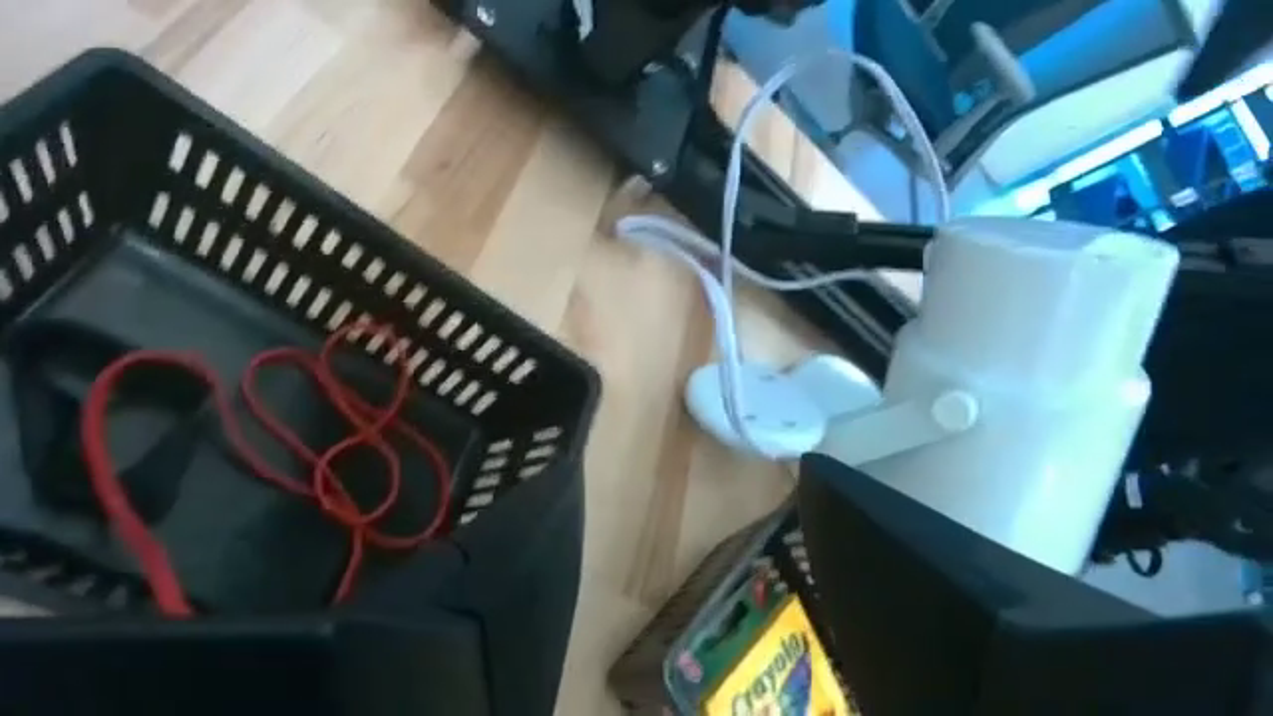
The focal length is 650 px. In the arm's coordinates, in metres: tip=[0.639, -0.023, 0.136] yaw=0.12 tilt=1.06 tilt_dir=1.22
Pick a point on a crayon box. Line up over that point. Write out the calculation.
Crayon box: pixel (778, 677)
Where the gripper would land: (406, 598)
Error right in the image ≈ 0.137 m
Error up in the image ≈ -0.017 m
Image right, in the arm's axes = (cos(yaw), sin(yaw)) = (cos(0.12), sin(0.12)) = (0.993, 0.120)
Image up, in the arm's axes = (-sin(yaw), cos(yaw)) = (-0.120, 0.993)
Move = error right × image right + error up × image up = 0.137 × (0.993, 0.120) + (-0.017) × (-0.120, 0.993) = (0.138, 0.000) m
New position = tip + move = (0.639, -0.023) + (0.138, 0.000) = (0.777, -0.023) m
Length of the move = √(0.138² + 0.000²) = 0.138 m
Already lined up (within 0.02 m)? 0.138 ≥ 0.02, so no
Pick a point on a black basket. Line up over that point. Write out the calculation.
Black basket: pixel (299, 416)
Where the gripper would land: (406, 598)
Error right in the image ≈ -0.045 m
Error up in the image ≈ 0.048 m
Image right, in the arm's axes = (cos(yaw), sin(yaw)) = (cos(0.12), sin(0.12)) = (0.993, 0.120)
Image up, in the arm's axes = (-sin(yaw), cos(yaw)) = (-0.120, 0.993)
Move = error right × image right + error up × image up = -0.045 × (0.993, 0.120) + 0.048 × (-0.120, 0.993) = (-0.050, 0.042) m
New position = tip + move = (0.639, -0.023) + (-0.050, 0.042) = (0.589, 0.019) m
Length of the move = √((-0.050)² + 0.042²) = 0.065 m
Already lined up (within 0.02 m)? 0.065 ≥ 0.02, so no
